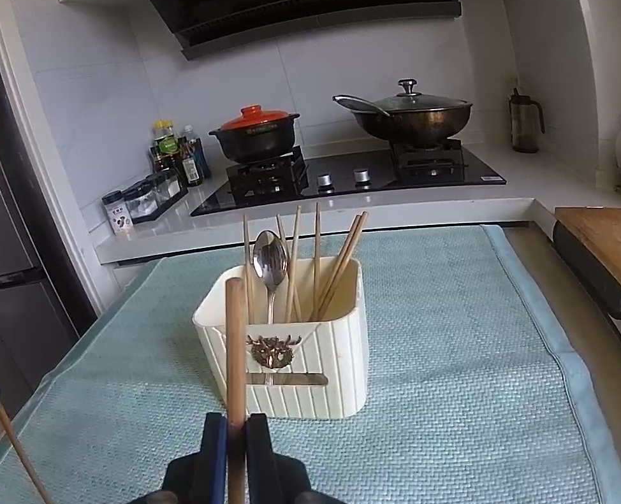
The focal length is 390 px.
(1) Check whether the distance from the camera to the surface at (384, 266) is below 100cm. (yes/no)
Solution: Yes
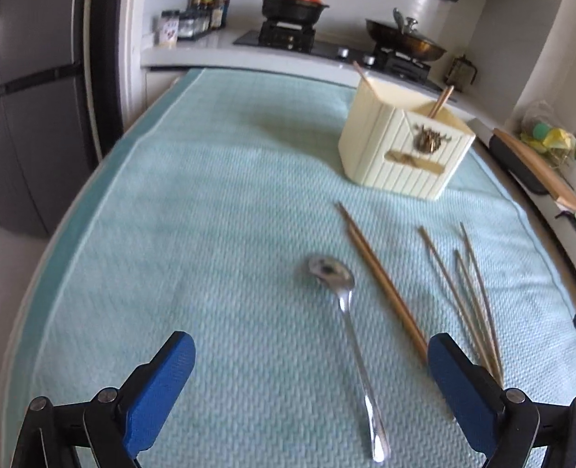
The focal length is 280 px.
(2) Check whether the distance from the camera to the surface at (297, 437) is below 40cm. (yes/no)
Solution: Yes
